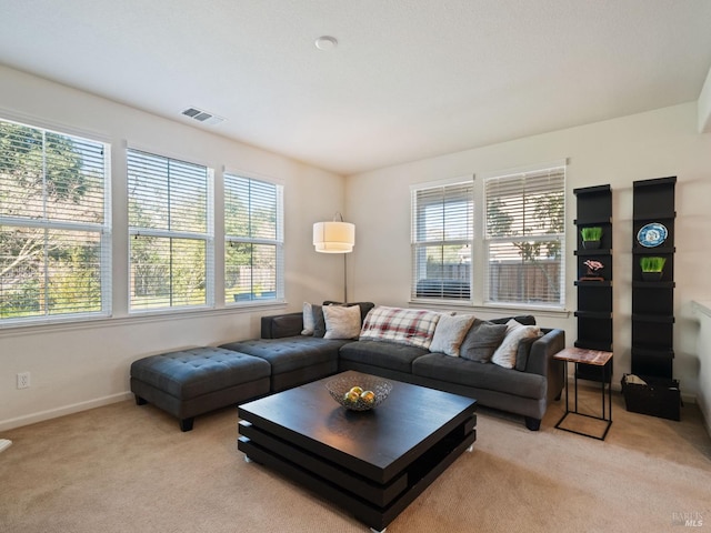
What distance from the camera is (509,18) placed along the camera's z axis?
2.27 meters

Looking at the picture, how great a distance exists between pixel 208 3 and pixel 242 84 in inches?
36.4

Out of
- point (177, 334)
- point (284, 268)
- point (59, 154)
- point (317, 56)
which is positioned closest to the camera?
point (317, 56)

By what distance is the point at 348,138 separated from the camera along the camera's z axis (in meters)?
4.32

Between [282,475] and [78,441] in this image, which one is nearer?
[282,475]

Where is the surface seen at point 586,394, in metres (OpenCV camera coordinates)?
(2.29, 1.28, 3.71)

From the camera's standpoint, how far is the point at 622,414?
3189 millimetres

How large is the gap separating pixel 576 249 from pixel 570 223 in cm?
28

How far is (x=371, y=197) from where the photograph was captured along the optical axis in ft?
18.5

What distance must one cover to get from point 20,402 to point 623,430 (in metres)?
4.73

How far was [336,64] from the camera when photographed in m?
2.80

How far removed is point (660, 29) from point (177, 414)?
13.9ft

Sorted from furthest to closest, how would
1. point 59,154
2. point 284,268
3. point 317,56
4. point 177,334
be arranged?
point 284,268 > point 177,334 > point 59,154 > point 317,56

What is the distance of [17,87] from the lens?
115 inches

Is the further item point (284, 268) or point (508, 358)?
point (284, 268)

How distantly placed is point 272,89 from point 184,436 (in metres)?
2.87

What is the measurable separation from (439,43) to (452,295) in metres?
3.08

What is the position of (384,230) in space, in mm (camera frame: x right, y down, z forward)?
(431, -529, 5469)

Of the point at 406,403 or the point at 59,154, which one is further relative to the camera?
the point at 59,154

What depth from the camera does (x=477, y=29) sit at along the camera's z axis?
2.38 m

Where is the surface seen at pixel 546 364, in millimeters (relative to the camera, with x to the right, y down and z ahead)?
(1503, 776, 2945)

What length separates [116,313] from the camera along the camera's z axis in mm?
3453

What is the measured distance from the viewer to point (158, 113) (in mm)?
3697
